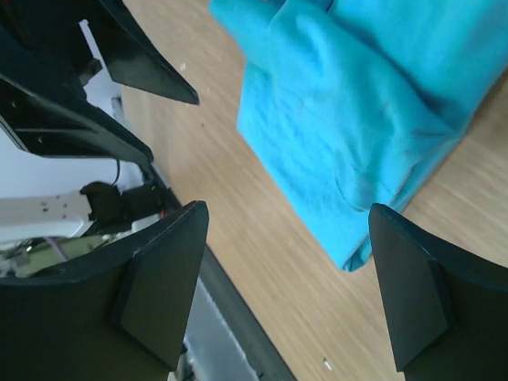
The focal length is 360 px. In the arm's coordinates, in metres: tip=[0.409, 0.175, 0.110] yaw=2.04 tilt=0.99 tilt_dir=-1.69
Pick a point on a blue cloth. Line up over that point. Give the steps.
Blue cloth: at (375, 47)
Going straight down, the gripper lands at: (381, 173)
Error right in the picture: about -0.022 m
Error up in the picture: about 0.059 m
Picture right, in the arm's axes = (cos(yaw), sin(yaw)) = (cos(2.04), sin(2.04)) = (-0.452, 0.892)
Picture up, in the arm's axes = (-sin(yaw), cos(yaw)) = (-0.892, -0.452)
Move = error right * picture right + error up * picture up = -0.022 * (-0.452, 0.892) + 0.059 * (-0.892, -0.452) = (-0.043, -0.046) m
Target = tip + move = (0.409, 0.175) + (-0.043, -0.046) = (0.366, 0.129) m
Distance to move = sqrt((-0.043)^2 + (-0.046)^2) = 0.063 m
Lined up to begin with (within 0.02 m)? 0.063 >= 0.02, so no
